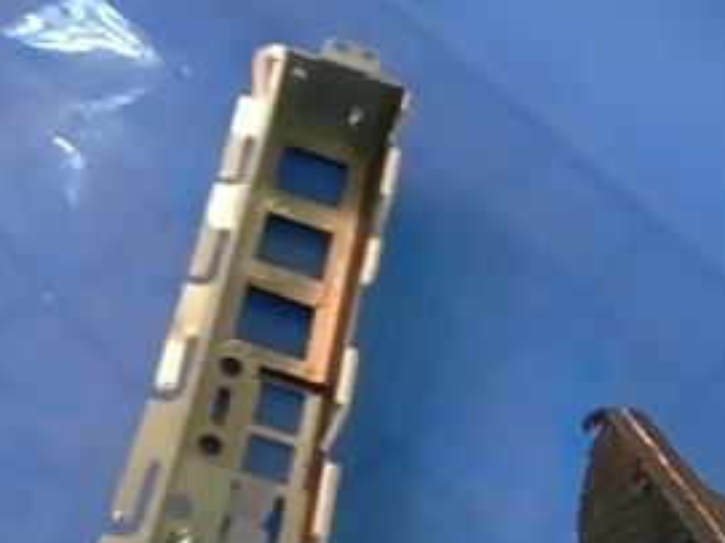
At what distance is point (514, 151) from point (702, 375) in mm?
73

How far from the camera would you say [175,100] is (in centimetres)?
28.5

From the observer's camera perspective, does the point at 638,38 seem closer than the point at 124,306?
No

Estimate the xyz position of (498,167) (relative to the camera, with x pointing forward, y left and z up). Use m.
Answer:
(0.307, -0.033, 0.026)

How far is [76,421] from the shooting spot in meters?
0.218

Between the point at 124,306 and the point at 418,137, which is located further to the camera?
the point at 418,137

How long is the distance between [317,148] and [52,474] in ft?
0.313

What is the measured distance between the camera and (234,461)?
0.208 m

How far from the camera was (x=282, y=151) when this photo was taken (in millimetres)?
259

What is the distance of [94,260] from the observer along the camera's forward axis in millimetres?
245

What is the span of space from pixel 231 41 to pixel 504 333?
4.07 inches

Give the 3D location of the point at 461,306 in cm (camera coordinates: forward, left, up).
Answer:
(27.4, -2.1, -0.8)

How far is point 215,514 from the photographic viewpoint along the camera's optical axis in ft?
0.653

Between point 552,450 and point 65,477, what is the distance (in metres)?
0.106

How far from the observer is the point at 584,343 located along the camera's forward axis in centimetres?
28.0

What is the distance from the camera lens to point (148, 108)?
0.280 meters

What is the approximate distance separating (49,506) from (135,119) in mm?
107

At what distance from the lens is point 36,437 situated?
0.698 feet

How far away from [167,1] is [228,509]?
0.511 ft

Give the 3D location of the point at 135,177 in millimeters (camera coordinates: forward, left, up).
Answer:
(264, 52, 21)
